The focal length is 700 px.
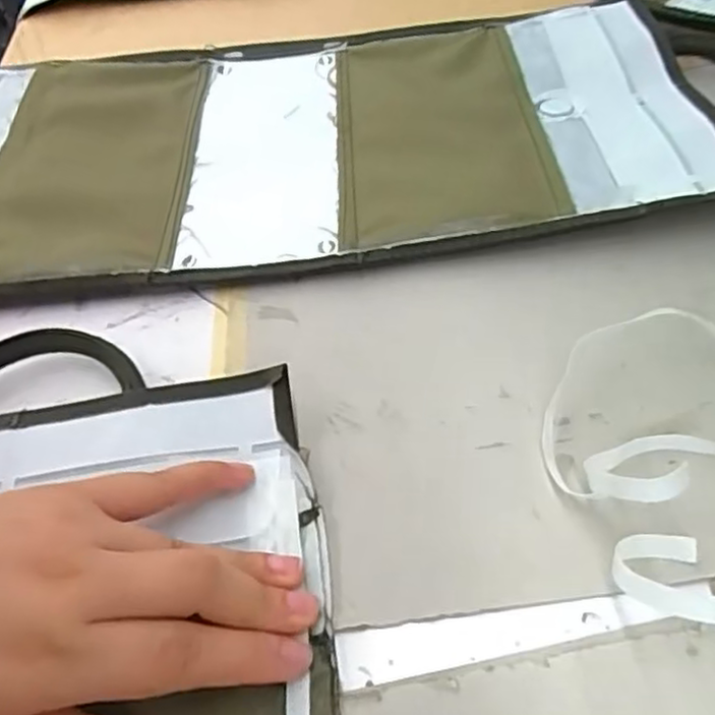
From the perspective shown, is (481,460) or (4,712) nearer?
(4,712)

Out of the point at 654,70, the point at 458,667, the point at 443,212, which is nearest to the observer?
the point at 458,667

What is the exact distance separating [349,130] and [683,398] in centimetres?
25.7

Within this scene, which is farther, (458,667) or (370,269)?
(370,269)

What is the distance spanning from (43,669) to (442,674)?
0.12 m

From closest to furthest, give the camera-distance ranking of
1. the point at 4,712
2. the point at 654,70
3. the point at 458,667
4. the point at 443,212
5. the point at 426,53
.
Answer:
the point at 4,712 → the point at 458,667 → the point at 443,212 → the point at 654,70 → the point at 426,53

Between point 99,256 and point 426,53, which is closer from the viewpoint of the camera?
point 99,256

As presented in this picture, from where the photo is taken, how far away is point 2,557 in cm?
23.1

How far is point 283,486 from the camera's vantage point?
0.29m

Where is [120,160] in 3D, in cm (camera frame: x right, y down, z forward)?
(-14.7, -12.4, 44.1)

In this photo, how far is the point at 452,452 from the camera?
0.30 m

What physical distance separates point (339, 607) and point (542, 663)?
0.07m

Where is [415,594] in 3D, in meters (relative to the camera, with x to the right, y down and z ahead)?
(0.022, 0.086, 0.267)

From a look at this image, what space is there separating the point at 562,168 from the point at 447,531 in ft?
0.68

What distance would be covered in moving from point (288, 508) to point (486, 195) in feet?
0.62

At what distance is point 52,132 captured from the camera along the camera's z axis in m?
0.46

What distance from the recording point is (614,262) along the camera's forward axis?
0.34 m

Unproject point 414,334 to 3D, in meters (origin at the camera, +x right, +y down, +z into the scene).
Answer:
(0.028, -0.012, 0.338)

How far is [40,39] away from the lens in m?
0.62

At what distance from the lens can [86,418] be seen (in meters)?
0.31

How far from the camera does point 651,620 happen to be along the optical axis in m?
0.25

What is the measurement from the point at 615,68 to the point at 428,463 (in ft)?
0.96

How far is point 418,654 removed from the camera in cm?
25.4
